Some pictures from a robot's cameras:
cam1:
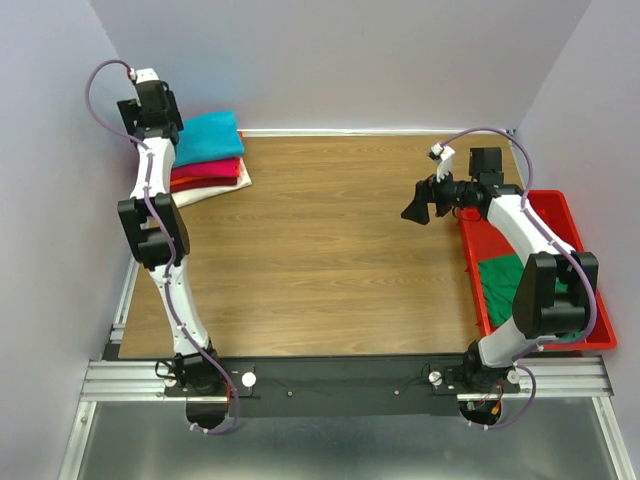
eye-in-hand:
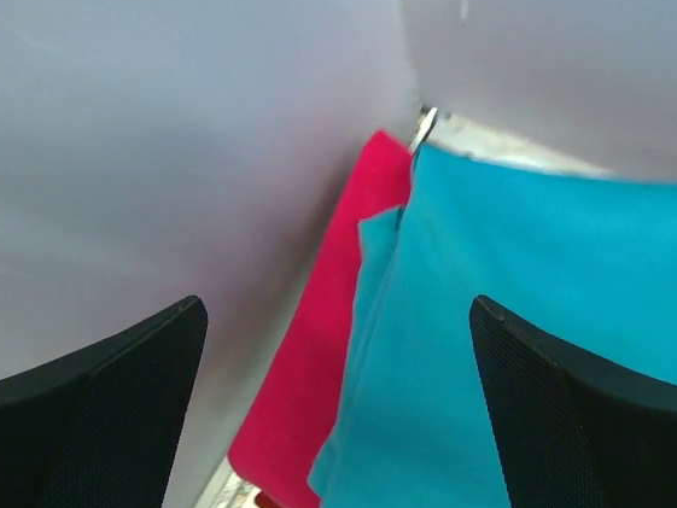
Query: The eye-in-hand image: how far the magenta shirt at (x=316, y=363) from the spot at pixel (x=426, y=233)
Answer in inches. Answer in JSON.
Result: {"estimate_in": 3.1}
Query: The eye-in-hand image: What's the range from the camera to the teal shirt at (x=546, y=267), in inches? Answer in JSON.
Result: {"estimate_in": 8.6}
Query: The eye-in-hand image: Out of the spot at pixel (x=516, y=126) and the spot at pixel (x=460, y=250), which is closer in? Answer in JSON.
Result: {"estimate": "spot at pixel (x=460, y=250)"}
